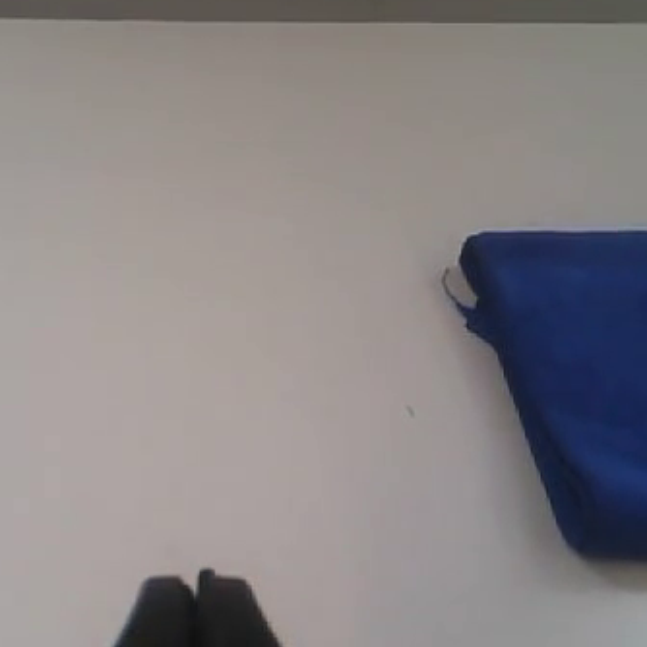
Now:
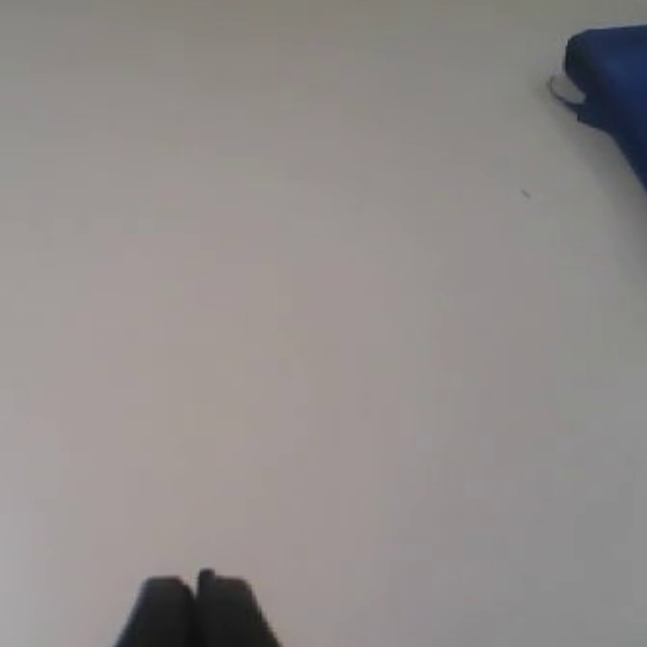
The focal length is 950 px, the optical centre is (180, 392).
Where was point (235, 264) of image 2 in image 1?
[125, 459]
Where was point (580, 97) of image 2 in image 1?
[471, 300]
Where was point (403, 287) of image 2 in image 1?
[288, 514]
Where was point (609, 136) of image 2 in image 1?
[494, 352]
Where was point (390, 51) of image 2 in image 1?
[299, 203]
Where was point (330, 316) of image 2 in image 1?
[214, 542]
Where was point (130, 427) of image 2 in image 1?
out of view
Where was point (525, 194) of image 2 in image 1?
[412, 411]
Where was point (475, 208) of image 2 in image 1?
[364, 421]
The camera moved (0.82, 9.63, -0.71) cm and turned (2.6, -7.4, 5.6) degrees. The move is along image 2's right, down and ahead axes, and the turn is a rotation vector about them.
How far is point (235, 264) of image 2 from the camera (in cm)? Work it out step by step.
Same point in image 1: (125, 459)
Lens distortion: small
With the camera's turn undone = (125, 459) rotated by (-2.6, 7.4, -5.6) degrees = (257, 502)
Disparity in y = 502 - 264 = 238 px
Pixels from centre = 502 - 392 = 110 px
Depth = (focal length × move down - pixels from centre × move ahead) / disparity = (950 × 9.63 - 110 × (-0.71)) / 238 = (9148.5 - (-78.1)) / 238 = 9226.6 / 238 = 38.8 cm
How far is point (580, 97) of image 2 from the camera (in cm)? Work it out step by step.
Same point in image 1: (471, 300)
Lens distortion: small
With the camera's turn undone = (471, 300) rotated by (-2.6, 7.4, -5.6) degrees = (601, 305)
Disparity in y = 305 - 97 = 208 px
Pixels from centre = 305 - 392 = -87 px
Depth = (focal length × move down - pixels from centre × move ahead) / disparity = (950 × 9.63 - (-87) × (-0.71)) / 208 = (9148.5 - 61.77) / 208 = 9086.73 / 208 = 43.7 cm
